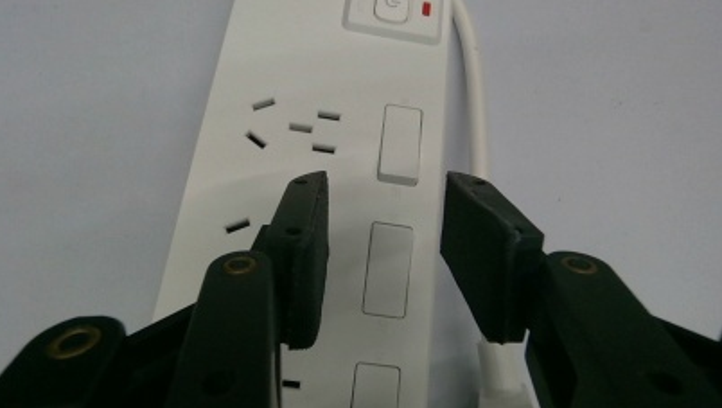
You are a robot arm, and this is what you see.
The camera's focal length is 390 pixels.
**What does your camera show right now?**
A white power strip with sockets, switches and a cord lies on a pale surface, with the two dark jaws of my gripper in front of it.

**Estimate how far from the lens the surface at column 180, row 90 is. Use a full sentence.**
The scene depth at the surface at column 180, row 90 is 16.0 cm.

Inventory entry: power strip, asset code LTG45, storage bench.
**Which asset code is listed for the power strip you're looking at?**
Asset code LTG45

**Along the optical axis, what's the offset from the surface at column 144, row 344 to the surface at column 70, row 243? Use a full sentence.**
Relative to the camera, the surface at column 70, row 243 is deeper than the surface at column 144, row 344 by 7.6 cm.

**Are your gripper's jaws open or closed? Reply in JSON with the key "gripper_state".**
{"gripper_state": "open"}

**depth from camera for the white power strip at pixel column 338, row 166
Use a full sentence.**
The white power strip at pixel column 338, row 166 lies at roughly 13.3 cm from the camera.

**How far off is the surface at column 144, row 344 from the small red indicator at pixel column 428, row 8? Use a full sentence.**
The segment joining the small red indicator at pixel column 428, row 8 and the surface at column 144, row 344 has a length of 14.7 cm.

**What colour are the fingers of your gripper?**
The gripper fingers are black.

